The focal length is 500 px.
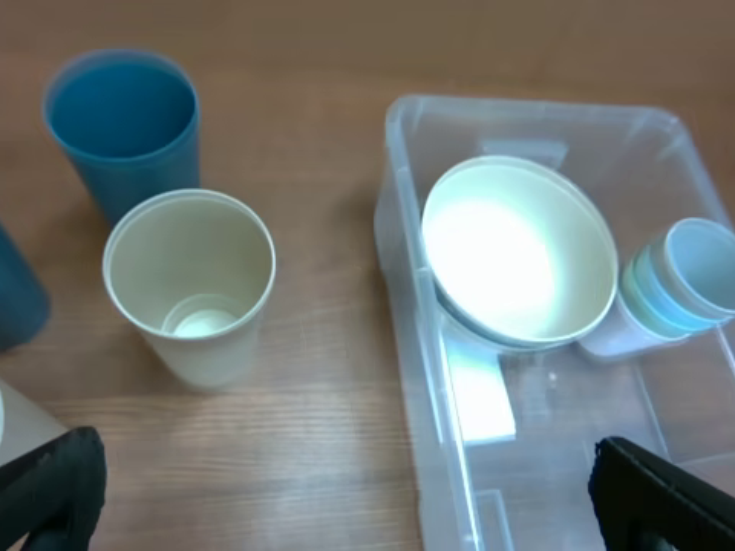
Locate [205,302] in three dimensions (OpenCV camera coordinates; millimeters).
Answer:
(-139, 23, 423)

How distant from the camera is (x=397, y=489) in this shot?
39.6 centimetres

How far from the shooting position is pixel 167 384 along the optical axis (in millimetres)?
392

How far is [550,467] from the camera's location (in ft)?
1.406

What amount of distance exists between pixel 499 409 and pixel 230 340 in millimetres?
268

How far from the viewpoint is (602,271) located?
0.412 metres

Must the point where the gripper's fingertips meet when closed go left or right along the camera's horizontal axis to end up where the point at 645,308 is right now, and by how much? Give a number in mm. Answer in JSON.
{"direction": "right", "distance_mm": 216}

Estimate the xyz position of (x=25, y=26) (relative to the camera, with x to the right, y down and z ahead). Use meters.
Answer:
(-0.342, -0.249, 0.481)

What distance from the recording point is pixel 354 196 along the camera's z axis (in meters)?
0.503

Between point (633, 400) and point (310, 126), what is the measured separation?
420mm

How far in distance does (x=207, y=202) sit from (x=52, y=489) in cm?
22.2

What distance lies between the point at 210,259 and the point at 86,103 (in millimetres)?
128

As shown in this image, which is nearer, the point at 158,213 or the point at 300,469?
the point at 158,213

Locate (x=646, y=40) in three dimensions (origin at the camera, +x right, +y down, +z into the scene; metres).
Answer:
(0.331, -0.279, 0.596)

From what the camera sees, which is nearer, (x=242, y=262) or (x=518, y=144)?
(x=242, y=262)

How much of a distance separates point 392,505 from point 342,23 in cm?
46.9

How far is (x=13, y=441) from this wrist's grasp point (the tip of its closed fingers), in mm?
219

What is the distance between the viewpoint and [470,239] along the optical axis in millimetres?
467

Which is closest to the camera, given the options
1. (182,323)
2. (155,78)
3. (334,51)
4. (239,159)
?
(155,78)

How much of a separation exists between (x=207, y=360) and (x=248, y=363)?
10.5 centimetres

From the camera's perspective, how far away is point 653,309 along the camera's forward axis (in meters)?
0.379

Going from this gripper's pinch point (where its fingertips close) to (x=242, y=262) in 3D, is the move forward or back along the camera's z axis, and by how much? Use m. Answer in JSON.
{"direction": "forward", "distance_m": 0.248}

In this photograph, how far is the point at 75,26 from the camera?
1.612ft

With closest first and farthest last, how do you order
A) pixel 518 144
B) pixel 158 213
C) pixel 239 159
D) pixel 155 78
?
pixel 158 213
pixel 155 78
pixel 518 144
pixel 239 159

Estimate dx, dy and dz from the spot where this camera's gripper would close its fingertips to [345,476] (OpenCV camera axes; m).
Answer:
(-0.014, 0.125, 0.297)

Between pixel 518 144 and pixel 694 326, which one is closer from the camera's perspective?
pixel 694 326

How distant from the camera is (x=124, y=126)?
350mm
